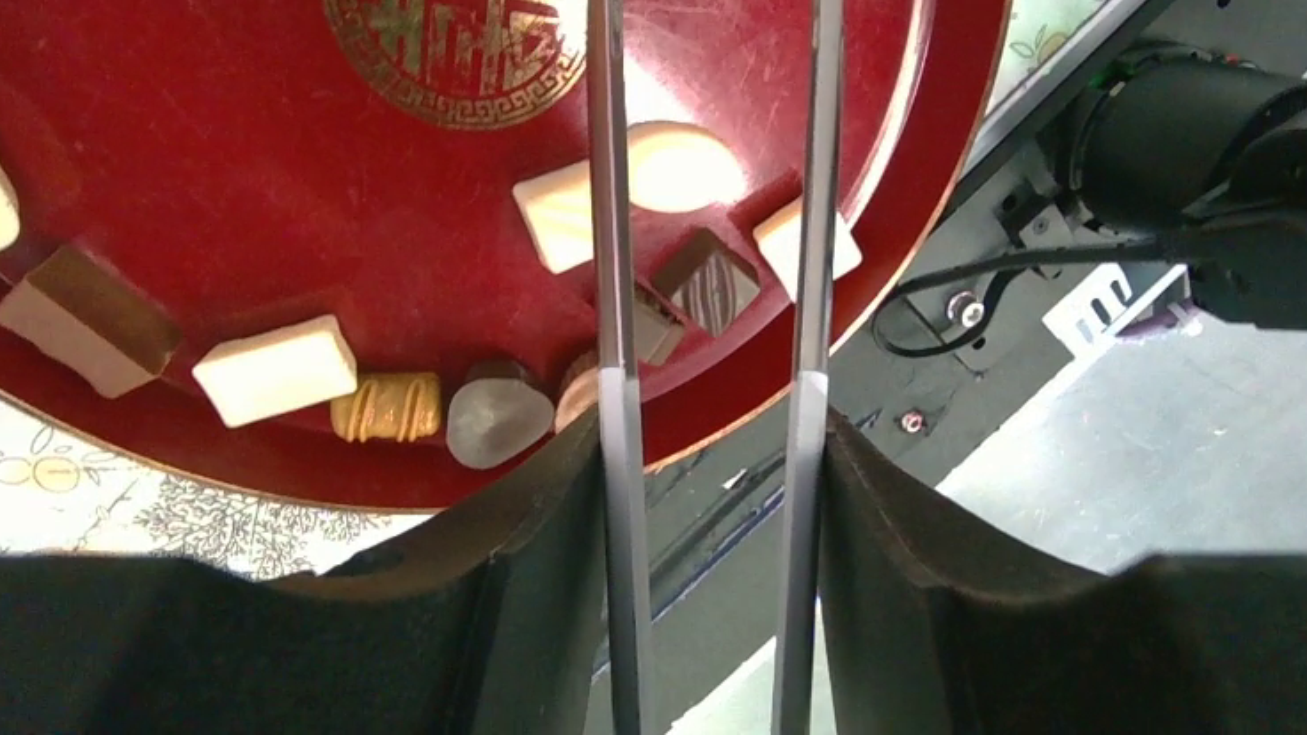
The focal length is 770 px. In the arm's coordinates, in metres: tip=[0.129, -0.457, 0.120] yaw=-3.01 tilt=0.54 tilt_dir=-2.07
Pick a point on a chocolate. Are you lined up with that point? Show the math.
Chocolate: pixel (71, 308)
Where the gripper would land: (603, 239)
Gap right in the picture ≈ -0.136 m
Gap up in the picture ≈ 0.003 m
Picture right, in the arm's axes = (cos(yaw), sin(yaw)) = (cos(-3.01), sin(-3.01)) = (-0.991, -0.131)
Picture up, in the arm's axes = (-sin(yaw), cos(yaw)) = (0.131, -0.991)
Move = gap right × picture right + gap up × picture up = -0.136 × (-0.991, -0.131) + 0.003 × (0.131, -0.991) = (0.135, 0.015) m
Goal = tip + move = (0.129, -0.457) + (0.135, 0.015) = (0.264, -0.442) m
Length of the move = √(0.135² + 0.015²) = 0.136 m
Lined up (within 0.02 m)? 0.136 ≥ 0.02, so no
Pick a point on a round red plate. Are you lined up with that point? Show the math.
Round red plate: pixel (276, 59)
Where the gripper would land: (603, 239)
Gap right in the picture ≈ -0.081 m
Gap up in the picture ≈ 0.057 m
Picture right, in the arm's axes = (cos(yaw), sin(yaw)) = (cos(-3.01), sin(-3.01)) = (-0.991, -0.131)
Picture up, in the arm's axes = (-sin(yaw), cos(yaw)) = (0.131, -0.991)
Move = gap right × picture right + gap up × picture up = -0.081 × (-0.991, -0.131) + 0.057 × (0.131, -0.991) = (0.088, -0.046) m
Goal = tip + move = (0.129, -0.457) + (0.088, -0.046) = (0.217, -0.503) m
Length of the move = √(0.088² + (-0.046)²) = 0.099 m
Lined up (within 0.02 m)? 0.099 ≥ 0.02, so no
